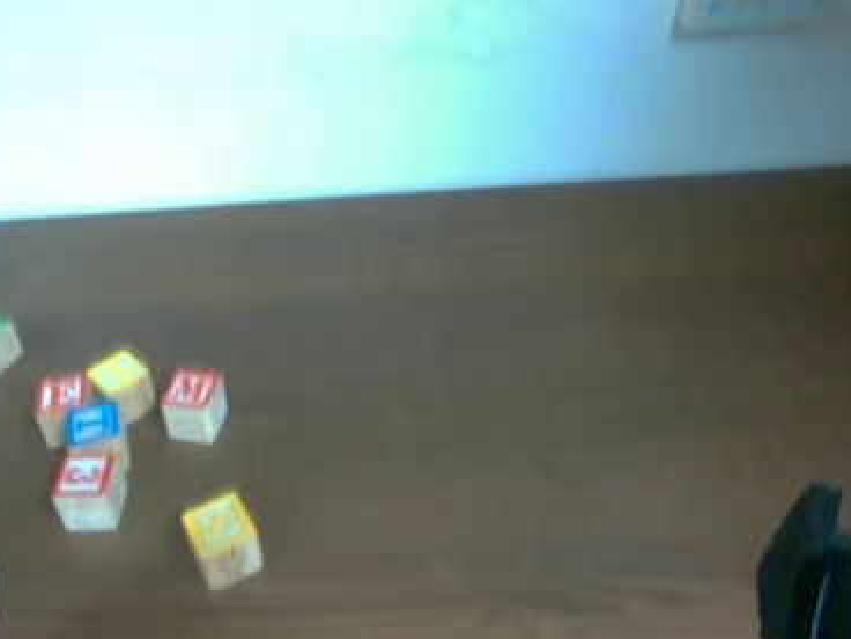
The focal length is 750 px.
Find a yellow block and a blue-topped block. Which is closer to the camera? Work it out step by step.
Yellow block: pixel (216, 522), depth ≈ 38.3 cm
Blue-topped block: pixel (93, 422), depth ≈ 44.1 cm
Comparison: 38.3 < 44.1
Closer: yellow block
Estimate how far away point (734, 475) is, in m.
0.428
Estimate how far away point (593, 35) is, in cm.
61.7
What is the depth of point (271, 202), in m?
0.694
